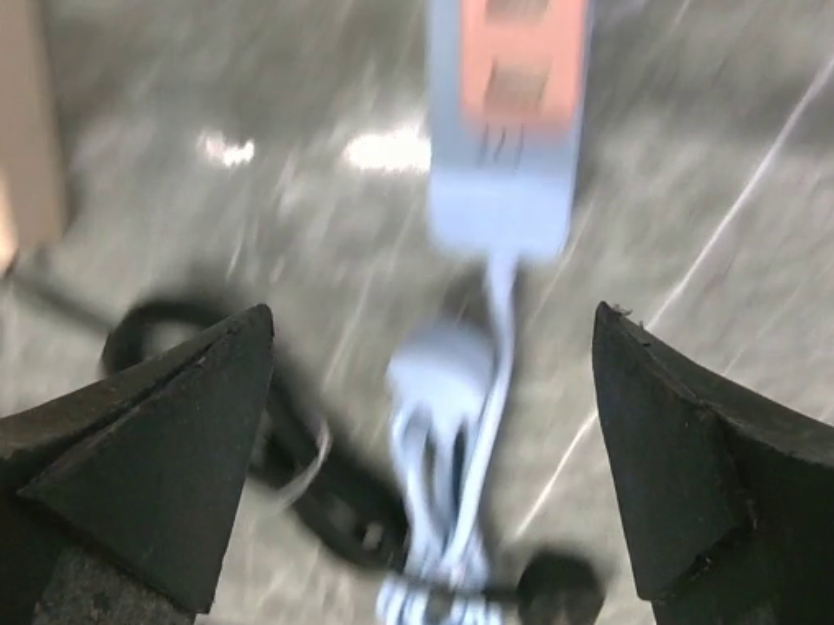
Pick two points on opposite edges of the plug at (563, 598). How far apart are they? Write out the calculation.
Actual span: about 3.8 cm
Edges: (518, 581), (599, 612)
Apparent span = sqrt((599 - 518)^2 + (612 - 581)^2) = 87 px
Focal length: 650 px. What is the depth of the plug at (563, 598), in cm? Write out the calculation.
Distance from the camera = focal length * actual span / apparent span = 650 * 3.8 / 87 = 28.4 cm
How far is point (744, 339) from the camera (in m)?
0.23
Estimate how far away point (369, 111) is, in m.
0.22
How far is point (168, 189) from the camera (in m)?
0.25
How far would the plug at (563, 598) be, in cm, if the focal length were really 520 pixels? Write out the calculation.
Distance from the camera = focal length * actual span / apparent span = 520 * 3.8 / 87 = 22.7 cm
